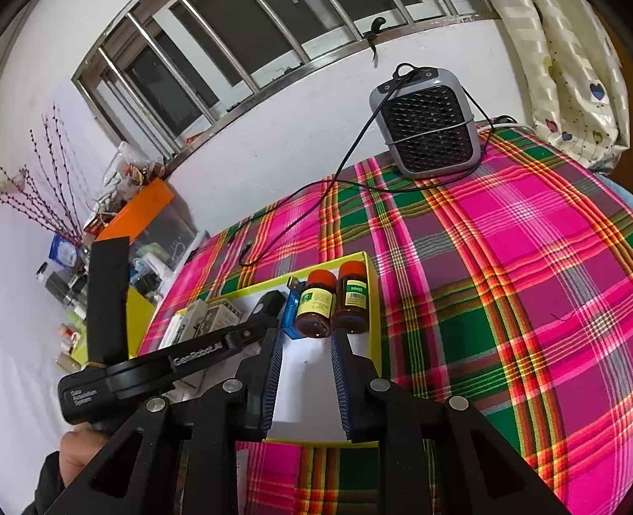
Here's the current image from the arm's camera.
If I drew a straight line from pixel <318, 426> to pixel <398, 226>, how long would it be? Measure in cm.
Looks like 21.0 cm.

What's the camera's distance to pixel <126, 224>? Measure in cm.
49.3 cm from the camera.

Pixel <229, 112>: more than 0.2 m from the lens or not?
yes

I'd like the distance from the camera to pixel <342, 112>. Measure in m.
Maybe 0.540 m.

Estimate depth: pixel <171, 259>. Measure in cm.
Pixel <171, 259> sits about 60.7 cm away.

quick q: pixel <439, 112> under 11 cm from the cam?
no

